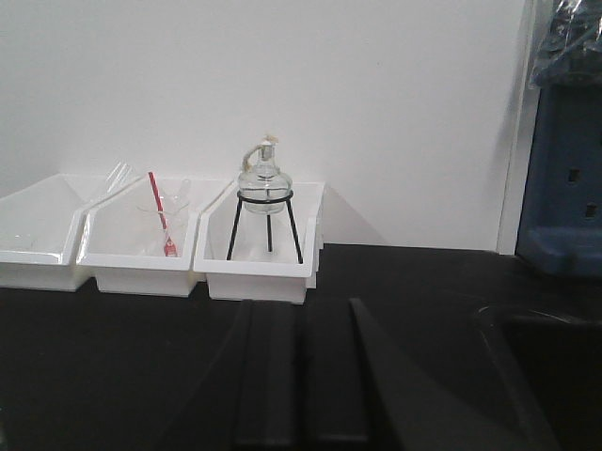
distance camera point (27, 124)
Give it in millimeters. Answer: 789
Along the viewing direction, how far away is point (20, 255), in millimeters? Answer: 614
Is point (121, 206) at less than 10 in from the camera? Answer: Nope
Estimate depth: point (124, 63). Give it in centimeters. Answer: 73.8
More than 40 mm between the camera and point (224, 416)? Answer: Yep
